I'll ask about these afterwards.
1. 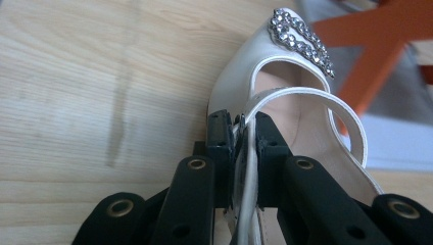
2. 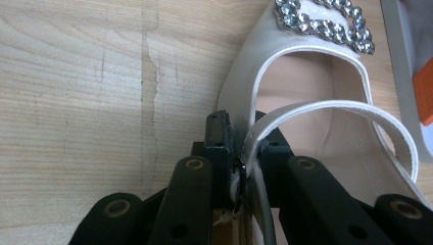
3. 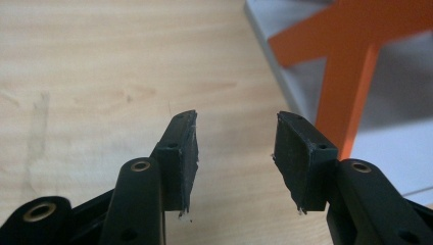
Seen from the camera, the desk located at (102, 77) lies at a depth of 18.8cm.
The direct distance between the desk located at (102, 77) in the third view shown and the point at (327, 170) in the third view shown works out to 18.5cm.
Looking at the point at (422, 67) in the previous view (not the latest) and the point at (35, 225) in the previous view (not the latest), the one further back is the point at (422, 67) in the previous view (not the latest).
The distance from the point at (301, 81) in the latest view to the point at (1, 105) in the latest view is 24.3cm.
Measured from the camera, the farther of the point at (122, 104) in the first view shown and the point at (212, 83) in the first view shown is the point at (212, 83) in the first view shown.
